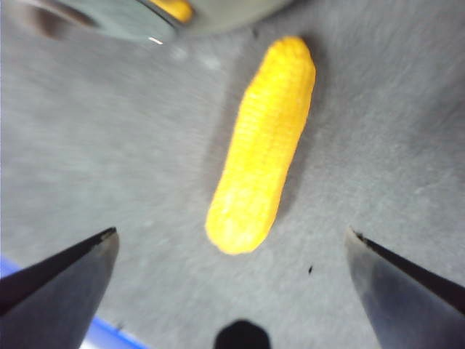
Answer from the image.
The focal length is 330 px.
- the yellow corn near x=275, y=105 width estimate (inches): 1.5
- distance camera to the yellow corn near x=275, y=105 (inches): 7.3
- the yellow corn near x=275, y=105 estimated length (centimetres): 13.7
